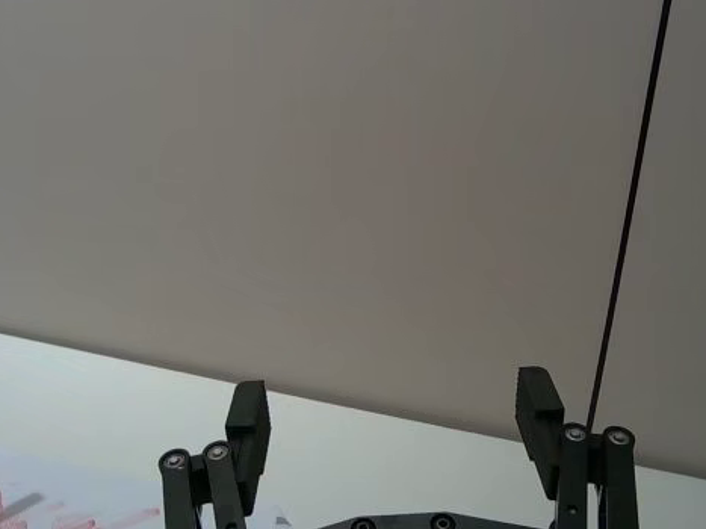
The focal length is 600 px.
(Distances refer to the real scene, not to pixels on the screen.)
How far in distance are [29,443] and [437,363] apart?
1.018 feet

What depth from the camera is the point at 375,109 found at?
1.263ft

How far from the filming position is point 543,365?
1.363 ft

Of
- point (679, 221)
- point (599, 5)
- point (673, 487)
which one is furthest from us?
point (673, 487)

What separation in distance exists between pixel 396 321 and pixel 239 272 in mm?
133

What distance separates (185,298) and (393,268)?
192 millimetres

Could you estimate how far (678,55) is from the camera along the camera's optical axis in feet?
1.017

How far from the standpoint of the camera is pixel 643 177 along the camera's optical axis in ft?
1.122

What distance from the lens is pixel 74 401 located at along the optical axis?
49.7cm

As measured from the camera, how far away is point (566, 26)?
1.065 ft

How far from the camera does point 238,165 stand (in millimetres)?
440

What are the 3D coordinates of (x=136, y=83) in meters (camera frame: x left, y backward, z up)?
(0.161, -0.443, 0.135)

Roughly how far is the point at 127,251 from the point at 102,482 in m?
0.187

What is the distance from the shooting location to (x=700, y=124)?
319 mm

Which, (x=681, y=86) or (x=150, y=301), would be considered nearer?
(x=681, y=86)

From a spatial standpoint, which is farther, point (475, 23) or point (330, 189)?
point (330, 189)

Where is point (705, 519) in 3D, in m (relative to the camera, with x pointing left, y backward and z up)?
(-0.223, -0.372, -0.162)

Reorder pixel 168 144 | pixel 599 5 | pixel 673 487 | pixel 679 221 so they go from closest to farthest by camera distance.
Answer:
pixel 599 5 < pixel 679 221 < pixel 673 487 < pixel 168 144

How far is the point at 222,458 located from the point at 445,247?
286 millimetres

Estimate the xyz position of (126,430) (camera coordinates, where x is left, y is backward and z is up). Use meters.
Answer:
(0.174, -0.469, -0.127)

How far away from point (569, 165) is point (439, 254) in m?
0.106

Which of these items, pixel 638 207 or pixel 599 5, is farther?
pixel 638 207

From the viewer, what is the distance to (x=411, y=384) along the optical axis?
0.464 meters
